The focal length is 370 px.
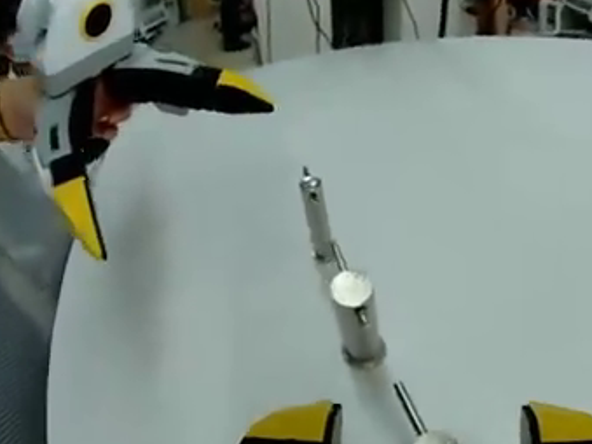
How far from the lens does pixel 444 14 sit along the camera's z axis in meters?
1.575

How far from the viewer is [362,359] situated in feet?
0.631

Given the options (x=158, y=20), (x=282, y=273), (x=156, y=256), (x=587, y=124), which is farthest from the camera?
(x=158, y=20)

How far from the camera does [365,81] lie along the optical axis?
1.525ft

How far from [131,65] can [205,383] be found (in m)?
0.222

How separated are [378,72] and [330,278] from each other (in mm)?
353

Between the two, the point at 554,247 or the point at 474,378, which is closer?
the point at 474,378

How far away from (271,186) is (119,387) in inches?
8.29

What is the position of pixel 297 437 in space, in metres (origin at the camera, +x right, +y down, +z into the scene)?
(-0.003, 0.056, 0.087)

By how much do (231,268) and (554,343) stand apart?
0.748 ft

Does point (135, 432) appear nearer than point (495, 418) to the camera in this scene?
No

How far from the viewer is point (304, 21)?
1902 mm

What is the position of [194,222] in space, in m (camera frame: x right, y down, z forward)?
(-0.091, 0.000, 0.320)

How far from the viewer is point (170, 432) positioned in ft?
0.629

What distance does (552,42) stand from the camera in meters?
0.556

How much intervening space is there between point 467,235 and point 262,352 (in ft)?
0.546

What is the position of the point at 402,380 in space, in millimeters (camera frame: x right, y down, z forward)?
(56, 88, 186)

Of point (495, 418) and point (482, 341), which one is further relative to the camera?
point (482, 341)

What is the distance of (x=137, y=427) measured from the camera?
0.647 ft

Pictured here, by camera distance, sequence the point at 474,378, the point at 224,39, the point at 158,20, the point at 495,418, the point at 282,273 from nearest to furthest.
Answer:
the point at 495,418
the point at 474,378
the point at 282,273
the point at 224,39
the point at 158,20

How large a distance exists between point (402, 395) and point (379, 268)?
9.2 cm

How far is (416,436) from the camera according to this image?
0.531ft

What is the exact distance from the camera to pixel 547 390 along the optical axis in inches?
6.12
